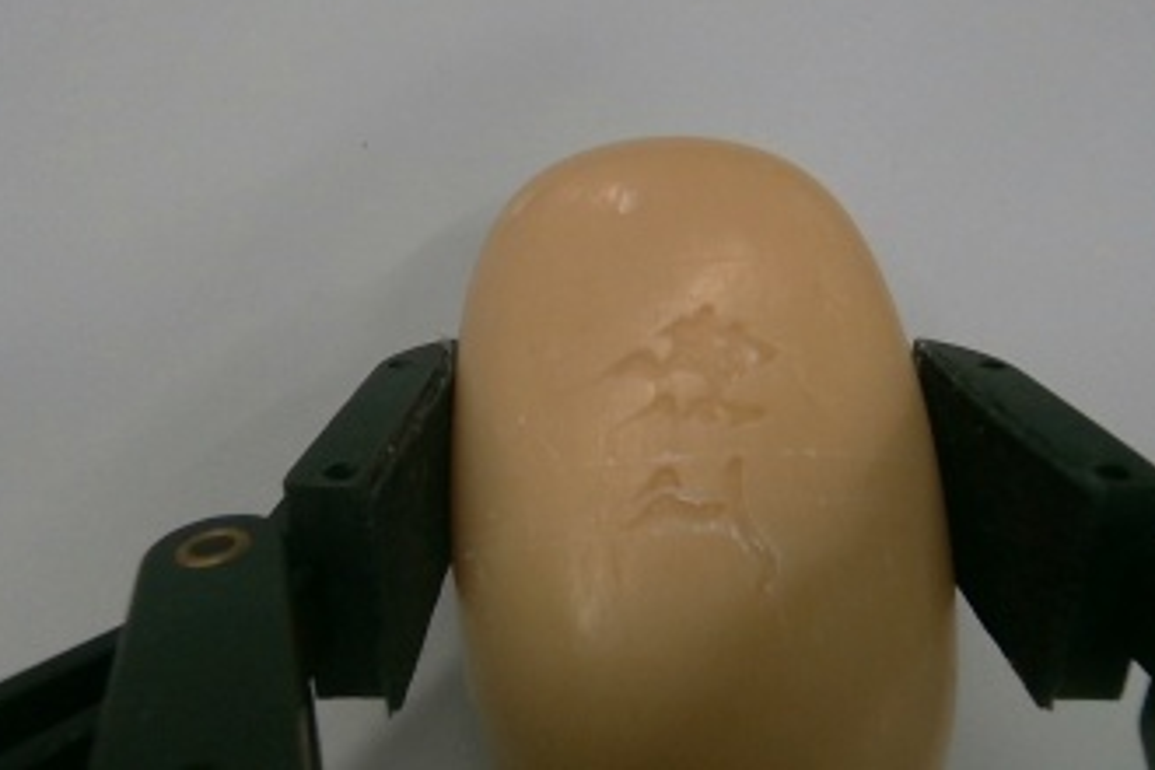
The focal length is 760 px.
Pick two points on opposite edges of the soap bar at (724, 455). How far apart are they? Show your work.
Actual size ≈ 5.3 cm
Edges: (456, 455), (932, 455)
Apparent size = 932 - 456 = 476 px
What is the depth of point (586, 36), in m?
0.161
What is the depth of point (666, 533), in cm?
7.3
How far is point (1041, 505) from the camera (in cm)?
7.1
